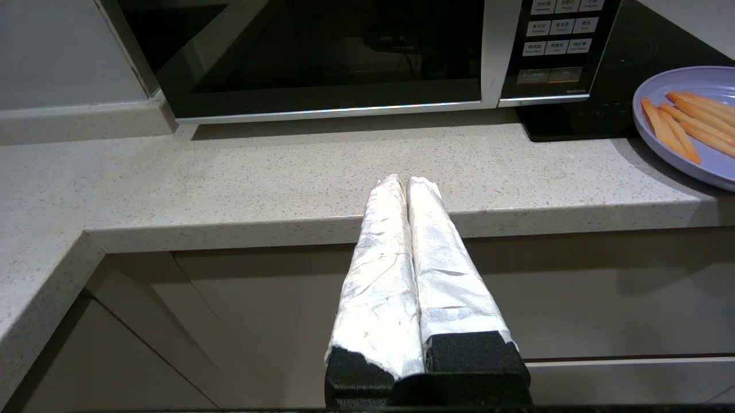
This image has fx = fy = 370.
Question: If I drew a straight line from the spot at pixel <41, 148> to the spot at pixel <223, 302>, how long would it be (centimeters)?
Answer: 34.5cm

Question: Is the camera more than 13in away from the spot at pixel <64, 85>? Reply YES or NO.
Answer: YES

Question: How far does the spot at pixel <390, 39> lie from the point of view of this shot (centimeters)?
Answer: 38.9cm

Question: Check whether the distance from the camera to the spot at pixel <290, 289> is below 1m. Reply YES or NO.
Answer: YES

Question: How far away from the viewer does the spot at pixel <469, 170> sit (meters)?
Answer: 0.401m

